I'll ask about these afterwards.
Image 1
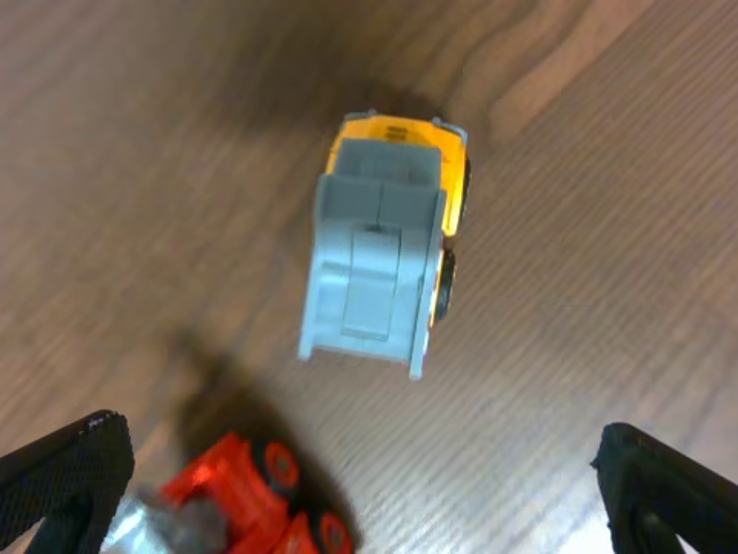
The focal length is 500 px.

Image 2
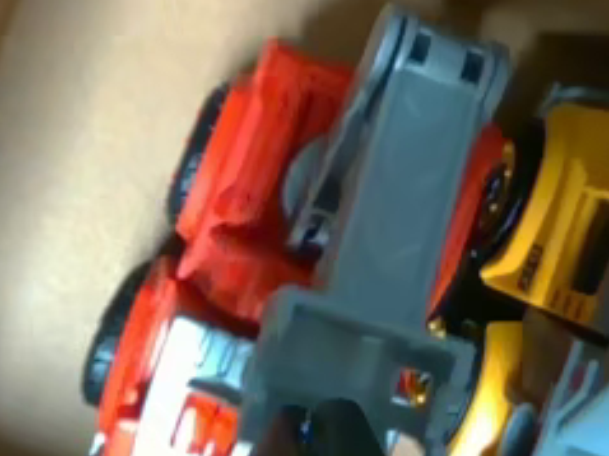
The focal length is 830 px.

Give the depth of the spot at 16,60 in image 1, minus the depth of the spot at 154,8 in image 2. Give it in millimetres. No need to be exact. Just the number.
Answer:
72
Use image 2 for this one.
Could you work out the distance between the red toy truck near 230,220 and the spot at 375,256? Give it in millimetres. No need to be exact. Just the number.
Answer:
40
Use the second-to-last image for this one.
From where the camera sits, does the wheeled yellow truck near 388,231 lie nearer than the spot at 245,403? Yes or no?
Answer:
yes
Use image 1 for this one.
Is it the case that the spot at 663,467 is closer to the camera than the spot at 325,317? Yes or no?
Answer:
yes
